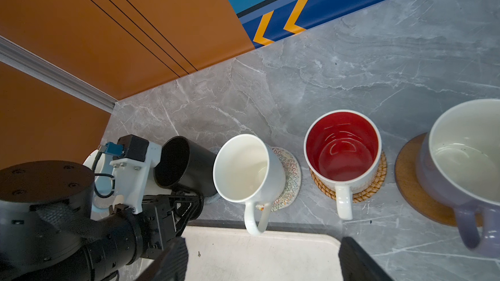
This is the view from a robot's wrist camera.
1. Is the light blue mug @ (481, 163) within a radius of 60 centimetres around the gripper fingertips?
yes
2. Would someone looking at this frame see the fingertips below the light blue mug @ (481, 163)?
yes
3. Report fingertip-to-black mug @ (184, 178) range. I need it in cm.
23 centimetres
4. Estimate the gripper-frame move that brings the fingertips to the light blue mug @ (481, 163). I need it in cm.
24 centimetres right, 3 centimetres down and 12 centimetres forward
